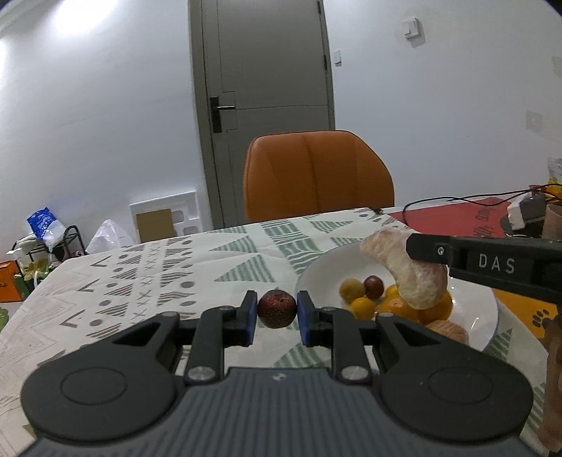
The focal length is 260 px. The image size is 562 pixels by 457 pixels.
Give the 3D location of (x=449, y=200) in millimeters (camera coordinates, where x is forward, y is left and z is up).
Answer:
(566, -438, 89)

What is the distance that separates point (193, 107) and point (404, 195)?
1.276 m

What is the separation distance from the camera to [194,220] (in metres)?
1.617

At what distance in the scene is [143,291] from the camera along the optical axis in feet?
1.024

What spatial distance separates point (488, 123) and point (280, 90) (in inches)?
48.80

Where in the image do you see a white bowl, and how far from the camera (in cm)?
(316, 272), 27.5 cm

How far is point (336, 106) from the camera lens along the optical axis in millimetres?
1547

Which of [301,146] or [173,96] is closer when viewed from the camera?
[301,146]

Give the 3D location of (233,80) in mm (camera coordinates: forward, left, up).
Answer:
(1379, 277, 938)

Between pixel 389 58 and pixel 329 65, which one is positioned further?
pixel 329 65

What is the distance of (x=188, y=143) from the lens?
1.463m

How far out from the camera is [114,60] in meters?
1.116

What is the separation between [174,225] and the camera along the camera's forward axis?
1593 millimetres

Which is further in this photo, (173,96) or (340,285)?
(173,96)

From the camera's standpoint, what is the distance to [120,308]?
11.06 inches

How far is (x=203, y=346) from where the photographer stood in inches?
2.84

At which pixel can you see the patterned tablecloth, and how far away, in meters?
(148, 274), 0.355 meters

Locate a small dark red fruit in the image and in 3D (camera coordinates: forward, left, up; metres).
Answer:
(277, 308), at (0.127, 0.001, -0.037)

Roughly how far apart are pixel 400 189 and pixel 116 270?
3.890ft

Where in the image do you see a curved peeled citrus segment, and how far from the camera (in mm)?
[409, 274], 161 mm

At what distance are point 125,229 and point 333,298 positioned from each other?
1.672 meters
